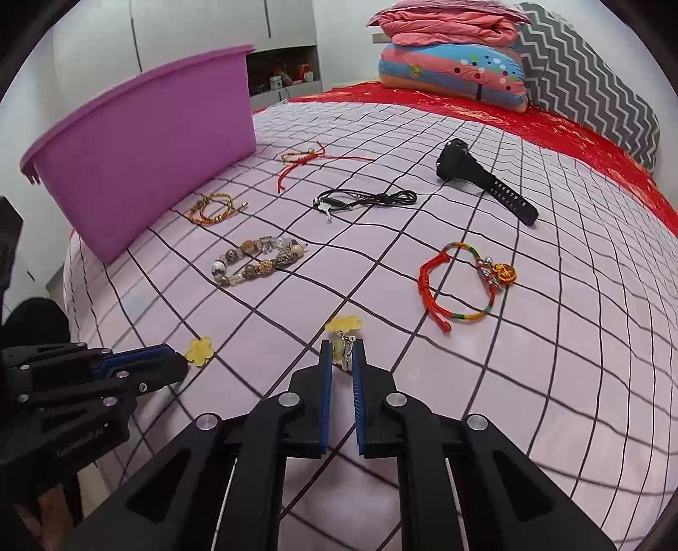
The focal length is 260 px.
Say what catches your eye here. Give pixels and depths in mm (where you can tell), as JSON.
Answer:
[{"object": "cupboard", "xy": [280, 72], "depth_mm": 1653}, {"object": "black cord necklace", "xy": [365, 199]}, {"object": "gold charm", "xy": [504, 273], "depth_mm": 162}, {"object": "red cover", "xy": [551, 123]}, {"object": "black watch", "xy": [487, 182], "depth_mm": 245}, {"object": "purple bin", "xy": [148, 140], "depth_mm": 202}]

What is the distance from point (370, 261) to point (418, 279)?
0.121 ft

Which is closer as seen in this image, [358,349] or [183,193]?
[358,349]

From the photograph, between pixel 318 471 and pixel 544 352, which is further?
pixel 544 352

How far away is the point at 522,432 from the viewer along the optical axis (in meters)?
0.10

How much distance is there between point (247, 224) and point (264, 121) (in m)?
0.49

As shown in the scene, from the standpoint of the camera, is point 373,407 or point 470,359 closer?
point 373,407

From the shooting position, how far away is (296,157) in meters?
0.33

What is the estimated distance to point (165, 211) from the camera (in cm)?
27.3

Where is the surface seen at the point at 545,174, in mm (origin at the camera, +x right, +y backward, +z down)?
(330, -292, -184)

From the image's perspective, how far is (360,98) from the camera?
2.273 feet

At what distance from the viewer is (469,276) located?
0.17 meters

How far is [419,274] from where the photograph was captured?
174 mm

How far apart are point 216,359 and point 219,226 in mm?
148

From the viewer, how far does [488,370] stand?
0.411ft

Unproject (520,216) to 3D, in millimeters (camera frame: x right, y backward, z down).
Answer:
(184, -213, -75)

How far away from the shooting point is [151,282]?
0.20 meters

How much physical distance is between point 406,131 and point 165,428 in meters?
0.51
